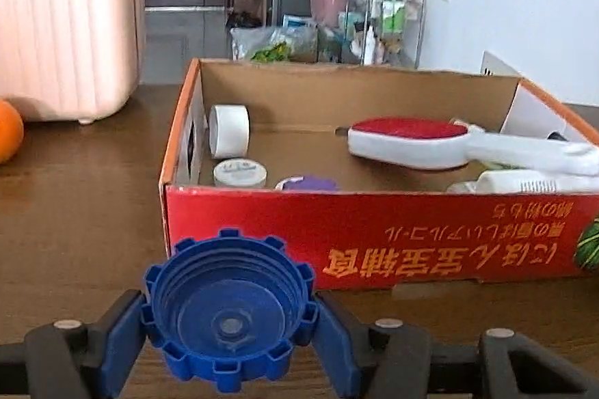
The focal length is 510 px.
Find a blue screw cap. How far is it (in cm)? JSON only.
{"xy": [231, 305], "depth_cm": 14.7}
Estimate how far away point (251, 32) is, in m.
2.818
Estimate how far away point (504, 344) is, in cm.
8.6
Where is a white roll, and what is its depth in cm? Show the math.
Position in the image: (227, 117)
Opposite edges: (229, 105), (229, 158)
Span in the image = 158 − 105 = 53 px
Actual span ≈ 4.2 cm
Distance from the camera = focal length × actual span / span in the image = 510 × 4.2 / 53 = 40.4 cm
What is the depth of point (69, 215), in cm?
35.8
